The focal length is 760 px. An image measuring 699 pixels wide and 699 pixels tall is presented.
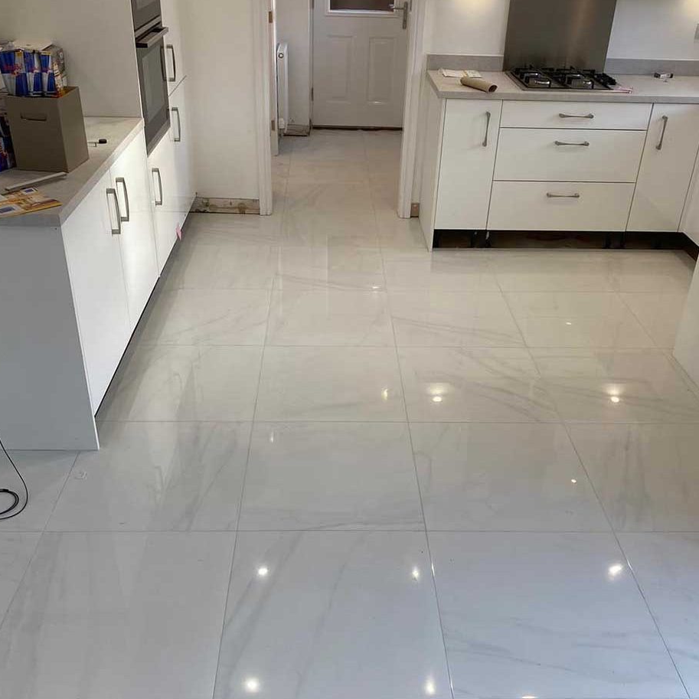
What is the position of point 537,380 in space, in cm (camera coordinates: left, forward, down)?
(-75, 301, 13)

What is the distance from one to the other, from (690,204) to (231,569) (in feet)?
10.6

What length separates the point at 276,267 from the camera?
391cm

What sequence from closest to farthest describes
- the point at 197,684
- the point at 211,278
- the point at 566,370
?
the point at 197,684, the point at 566,370, the point at 211,278

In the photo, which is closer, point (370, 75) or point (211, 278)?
point (211, 278)

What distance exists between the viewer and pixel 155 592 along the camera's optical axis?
2.02 m

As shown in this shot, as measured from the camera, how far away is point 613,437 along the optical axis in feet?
8.83

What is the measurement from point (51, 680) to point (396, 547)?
0.95 meters

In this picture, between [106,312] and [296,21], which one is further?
[296,21]

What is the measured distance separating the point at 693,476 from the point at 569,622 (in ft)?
2.75

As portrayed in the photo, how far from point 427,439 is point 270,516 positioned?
656 millimetres

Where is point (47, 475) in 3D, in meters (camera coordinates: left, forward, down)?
(0.97, 2.44, 0.40)

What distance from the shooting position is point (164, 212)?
356 centimetres

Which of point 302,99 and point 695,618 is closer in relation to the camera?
point 695,618

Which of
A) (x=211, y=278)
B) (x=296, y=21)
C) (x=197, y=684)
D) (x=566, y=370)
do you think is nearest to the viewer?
(x=197, y=684)

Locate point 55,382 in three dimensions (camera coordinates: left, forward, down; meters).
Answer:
(0.93, 2.41, 0.10)

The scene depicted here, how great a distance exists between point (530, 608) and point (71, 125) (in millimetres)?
2018

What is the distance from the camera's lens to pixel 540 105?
12.5 feet

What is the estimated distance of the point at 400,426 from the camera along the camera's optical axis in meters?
2.71

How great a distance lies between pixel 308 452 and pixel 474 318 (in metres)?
1.26

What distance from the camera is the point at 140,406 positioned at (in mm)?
2788

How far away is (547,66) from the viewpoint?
4.21 meters

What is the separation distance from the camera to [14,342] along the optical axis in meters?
2.34
